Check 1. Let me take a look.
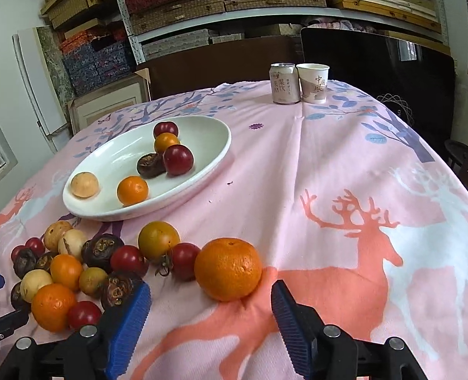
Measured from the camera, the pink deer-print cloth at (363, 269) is 6.2 inches away.
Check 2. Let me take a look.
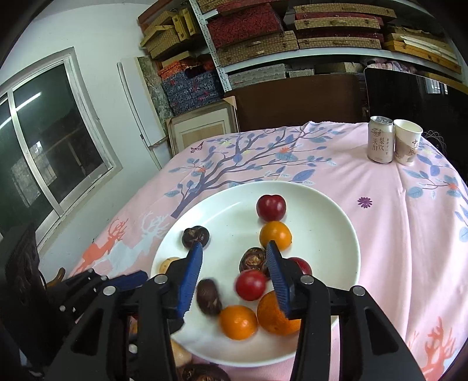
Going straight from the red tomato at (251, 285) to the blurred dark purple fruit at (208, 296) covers 2.0 inches.
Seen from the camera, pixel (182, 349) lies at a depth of 5.2 inches.
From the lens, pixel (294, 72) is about 34.6 inches away.
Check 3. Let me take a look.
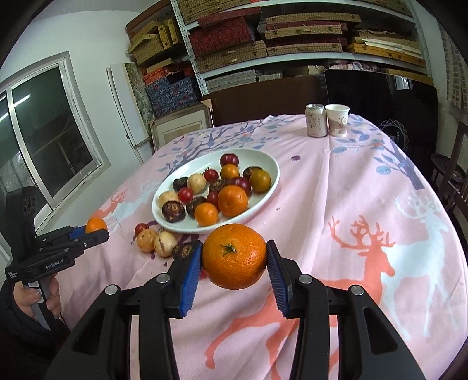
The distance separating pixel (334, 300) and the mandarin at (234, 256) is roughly 2.4 inches.
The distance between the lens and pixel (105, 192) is 45.9 inches.
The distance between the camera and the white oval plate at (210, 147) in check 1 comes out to 13.1 inches.
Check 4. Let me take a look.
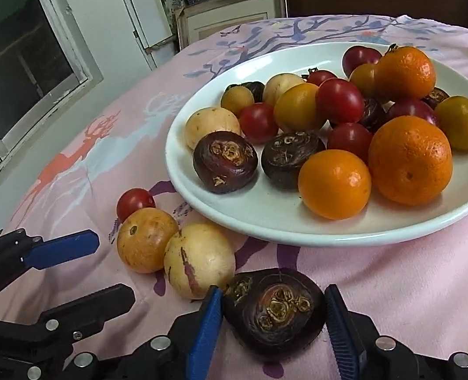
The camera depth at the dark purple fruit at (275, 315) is 4.0 inches.
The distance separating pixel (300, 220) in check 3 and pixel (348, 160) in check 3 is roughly 7.9 inches.
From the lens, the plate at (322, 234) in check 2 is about 8.0 inches away.
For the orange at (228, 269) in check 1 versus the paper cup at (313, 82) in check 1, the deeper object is the paper cup.
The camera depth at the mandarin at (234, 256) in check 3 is 4.0 inches.
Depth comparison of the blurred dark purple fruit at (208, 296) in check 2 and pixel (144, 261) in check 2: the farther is pixel (144, 261) in check 2.
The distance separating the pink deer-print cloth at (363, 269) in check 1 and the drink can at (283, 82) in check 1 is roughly 16.8 inches.
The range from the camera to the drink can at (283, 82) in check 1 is 18.4 inches.
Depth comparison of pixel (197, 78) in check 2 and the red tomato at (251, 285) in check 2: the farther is pixel (197, 78) in check 2.
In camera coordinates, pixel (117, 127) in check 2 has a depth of 41.7 inches.
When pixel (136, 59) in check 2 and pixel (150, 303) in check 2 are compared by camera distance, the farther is pixel (136, 59) in check 2.
